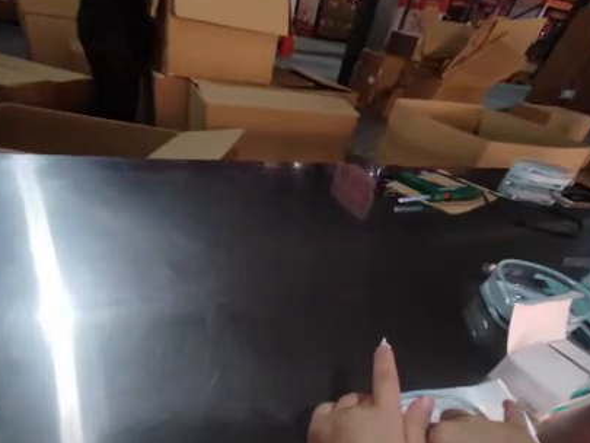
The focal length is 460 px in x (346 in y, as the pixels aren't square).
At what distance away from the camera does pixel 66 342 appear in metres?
3.243

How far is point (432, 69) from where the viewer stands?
4.231 metres

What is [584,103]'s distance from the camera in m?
5.664

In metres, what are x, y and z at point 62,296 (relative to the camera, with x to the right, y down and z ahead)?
(-1.672, 0.727, 3.263)

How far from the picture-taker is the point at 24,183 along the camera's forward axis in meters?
3.693

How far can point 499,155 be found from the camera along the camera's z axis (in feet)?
5.279

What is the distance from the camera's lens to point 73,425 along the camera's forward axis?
3.395m

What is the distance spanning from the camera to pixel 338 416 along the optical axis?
0.310 m

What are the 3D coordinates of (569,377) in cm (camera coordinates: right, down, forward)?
(28.7, 21.6, 44.1)

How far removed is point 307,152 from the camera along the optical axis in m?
2.036

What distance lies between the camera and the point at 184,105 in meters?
2.310

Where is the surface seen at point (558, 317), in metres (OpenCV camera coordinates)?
(0.305, 0.148, 0.505)
